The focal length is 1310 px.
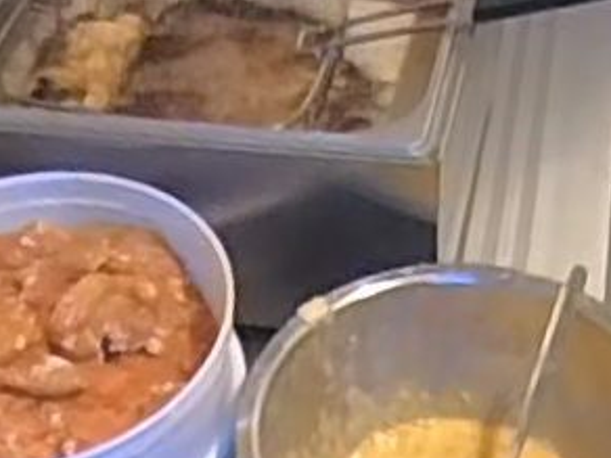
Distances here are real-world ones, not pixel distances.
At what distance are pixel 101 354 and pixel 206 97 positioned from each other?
235mm

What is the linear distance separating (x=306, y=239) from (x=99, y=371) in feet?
0.528

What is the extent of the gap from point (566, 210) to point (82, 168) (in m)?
0.308

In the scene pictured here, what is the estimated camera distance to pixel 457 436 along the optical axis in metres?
0.731

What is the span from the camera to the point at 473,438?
0.733 meters

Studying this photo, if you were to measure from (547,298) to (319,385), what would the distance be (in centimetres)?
13.0

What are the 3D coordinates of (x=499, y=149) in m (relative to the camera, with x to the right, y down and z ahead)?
(0.118, -0.048, 0.812)

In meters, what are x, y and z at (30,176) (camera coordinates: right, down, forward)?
(-0.152, -0.029, 0.718)

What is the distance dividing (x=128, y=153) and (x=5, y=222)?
0.264 feet

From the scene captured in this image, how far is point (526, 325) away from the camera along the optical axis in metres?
0.716

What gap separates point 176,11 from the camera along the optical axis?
0.924 meters

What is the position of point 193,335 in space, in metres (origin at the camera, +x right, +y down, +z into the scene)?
(-0.060, 0.057, 0.699)

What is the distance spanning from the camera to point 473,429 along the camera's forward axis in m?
0.736

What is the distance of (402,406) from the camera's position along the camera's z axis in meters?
0.739

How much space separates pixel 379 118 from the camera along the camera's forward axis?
2.730 ft

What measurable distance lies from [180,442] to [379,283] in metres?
0.143

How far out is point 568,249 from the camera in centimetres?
85.7

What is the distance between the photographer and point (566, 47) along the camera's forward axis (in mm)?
751
